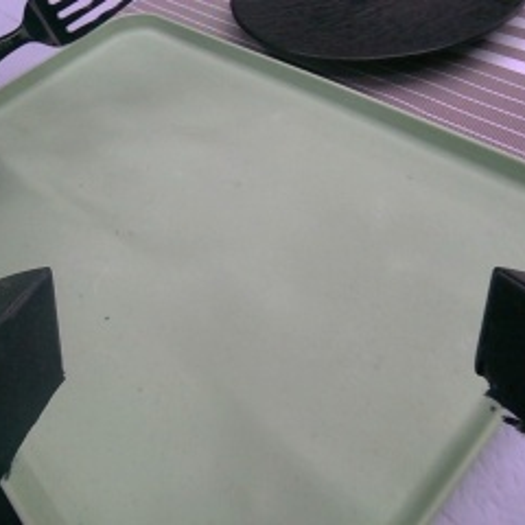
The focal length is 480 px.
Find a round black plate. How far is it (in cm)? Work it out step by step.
Pixel: (322, 29)
Endpoints: (248, 30), (488, 30)
Span in the image = 488 - 248 = 240 px
Real span: about 15.2 cm
Depth = focal length * real span / span in the image = 480 * 15.2 / 240 = 30.4 cm
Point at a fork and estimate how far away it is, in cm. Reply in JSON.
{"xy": [60, 33], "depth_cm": 26.6}
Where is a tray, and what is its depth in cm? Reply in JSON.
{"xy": [272, 228], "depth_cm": 24.6}
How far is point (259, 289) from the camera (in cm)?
22.7
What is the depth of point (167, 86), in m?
0.34
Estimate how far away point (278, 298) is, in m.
0.22
